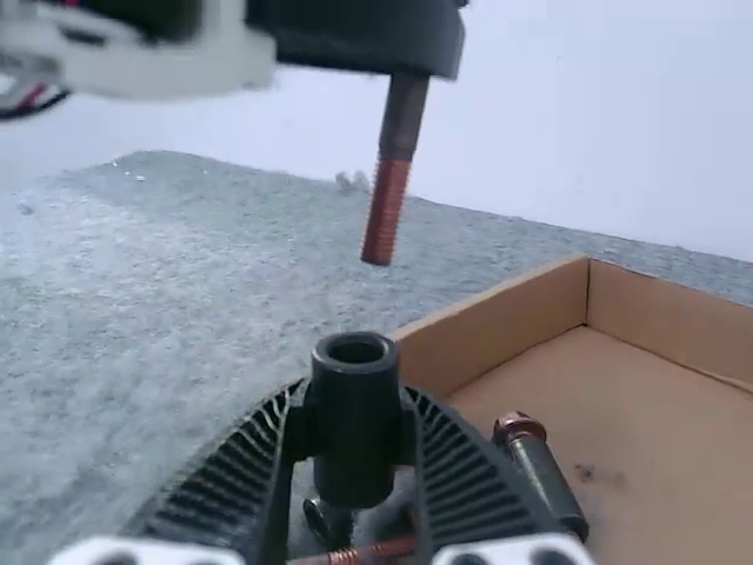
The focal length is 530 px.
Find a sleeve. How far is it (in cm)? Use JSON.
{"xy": [354, 412], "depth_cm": 11.0}
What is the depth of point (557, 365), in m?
0.278
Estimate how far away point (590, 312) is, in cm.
31.0
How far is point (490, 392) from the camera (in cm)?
25.8
